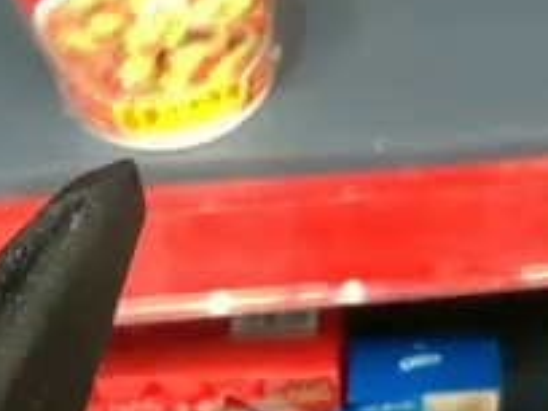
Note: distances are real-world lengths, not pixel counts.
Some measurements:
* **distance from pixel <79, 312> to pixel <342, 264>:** 7 in
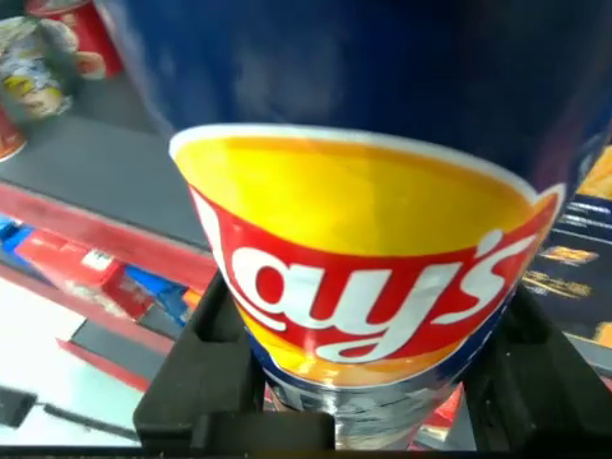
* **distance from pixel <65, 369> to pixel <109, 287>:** 35 in
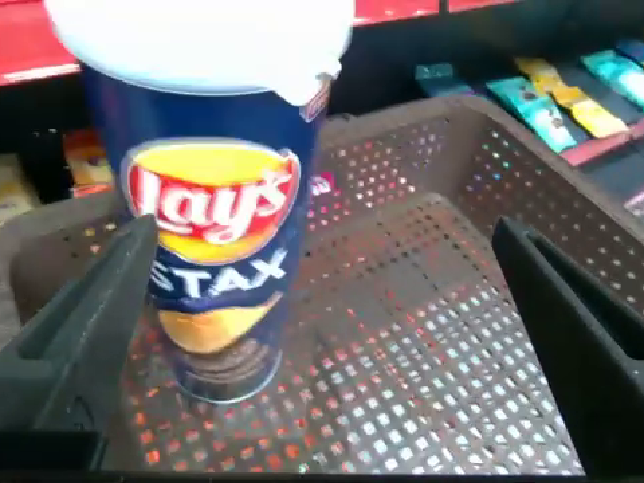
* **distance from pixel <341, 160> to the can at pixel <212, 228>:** 8 in
